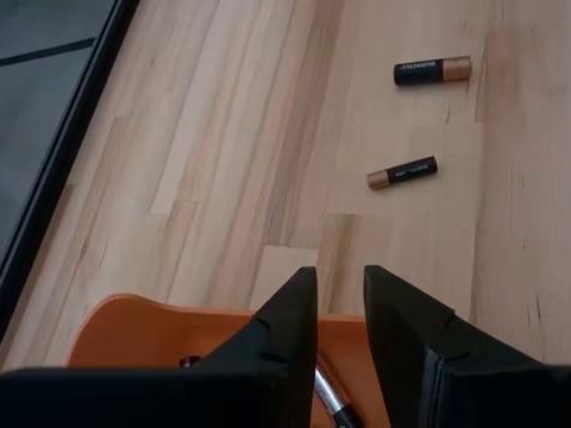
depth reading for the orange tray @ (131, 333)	221mm.
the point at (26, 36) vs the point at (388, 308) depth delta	2641mm.
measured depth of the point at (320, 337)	216mm.
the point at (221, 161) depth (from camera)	317mm.
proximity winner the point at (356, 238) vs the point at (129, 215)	The point at (356, 238).
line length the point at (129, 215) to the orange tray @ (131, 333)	148mm.
